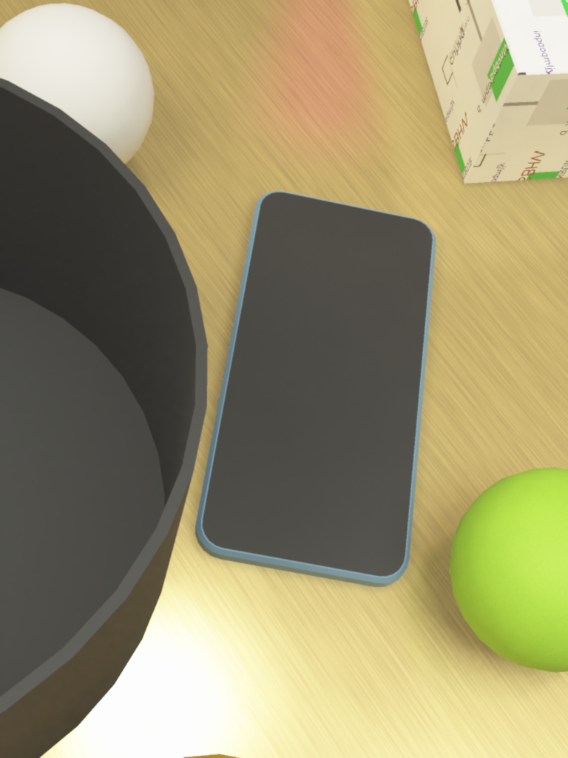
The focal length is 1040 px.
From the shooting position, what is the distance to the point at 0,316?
0.386m

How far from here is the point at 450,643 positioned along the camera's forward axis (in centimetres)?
36.0

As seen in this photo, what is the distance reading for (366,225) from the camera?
0.424 m

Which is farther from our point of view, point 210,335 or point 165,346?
point 210,335

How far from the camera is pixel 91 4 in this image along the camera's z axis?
0.467m

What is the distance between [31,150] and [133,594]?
143mm

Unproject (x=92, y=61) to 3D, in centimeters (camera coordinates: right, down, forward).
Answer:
(-6.8, -11.3, 37.0)

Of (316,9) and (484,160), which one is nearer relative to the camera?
(484,160)

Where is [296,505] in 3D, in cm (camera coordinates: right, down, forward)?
(0.4, 4.4, 36.6)

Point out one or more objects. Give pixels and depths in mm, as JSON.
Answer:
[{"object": "ball", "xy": [82, 71], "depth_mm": 368}]

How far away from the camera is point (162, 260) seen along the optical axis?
0.290 m

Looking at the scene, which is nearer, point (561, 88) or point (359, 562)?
point (359, 562)

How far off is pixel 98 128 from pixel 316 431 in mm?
135

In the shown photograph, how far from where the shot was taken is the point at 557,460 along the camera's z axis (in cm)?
39.8

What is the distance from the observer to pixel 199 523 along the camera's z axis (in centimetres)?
35.8

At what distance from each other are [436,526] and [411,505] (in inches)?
0.57

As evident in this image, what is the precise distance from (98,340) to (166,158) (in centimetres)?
9.7

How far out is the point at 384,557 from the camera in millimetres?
362
